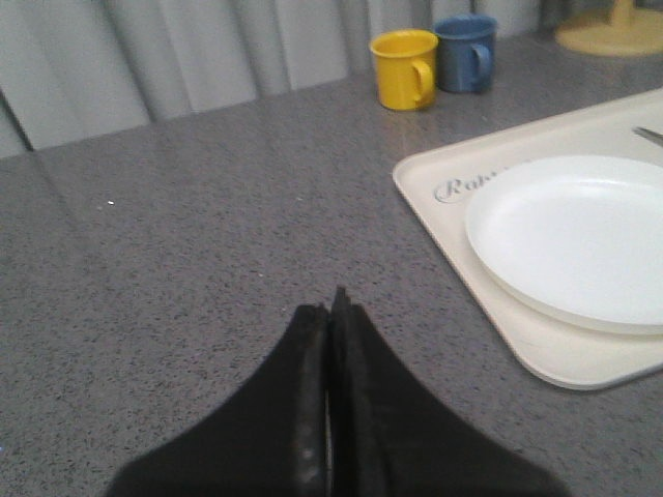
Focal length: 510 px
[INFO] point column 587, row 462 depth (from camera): 25 centimeters
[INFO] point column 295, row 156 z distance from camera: 55 centimeters
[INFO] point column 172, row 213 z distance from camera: 50 centimeters
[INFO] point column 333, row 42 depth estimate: 68 centimeters
